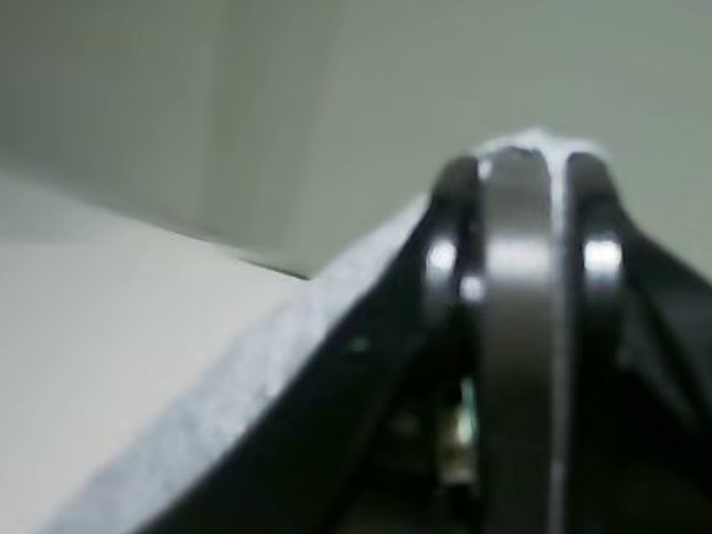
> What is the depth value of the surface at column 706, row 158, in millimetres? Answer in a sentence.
The depth is 488 mm.
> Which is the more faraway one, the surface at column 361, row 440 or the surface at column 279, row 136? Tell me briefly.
Probably the surface at column 279, row 136.
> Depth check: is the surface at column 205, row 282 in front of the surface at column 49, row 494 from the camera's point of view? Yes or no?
No
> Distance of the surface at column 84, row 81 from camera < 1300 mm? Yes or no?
Yes
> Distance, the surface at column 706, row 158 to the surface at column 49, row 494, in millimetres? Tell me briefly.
393 mm or so.
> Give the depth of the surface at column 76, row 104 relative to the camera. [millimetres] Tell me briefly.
About 614 mm.
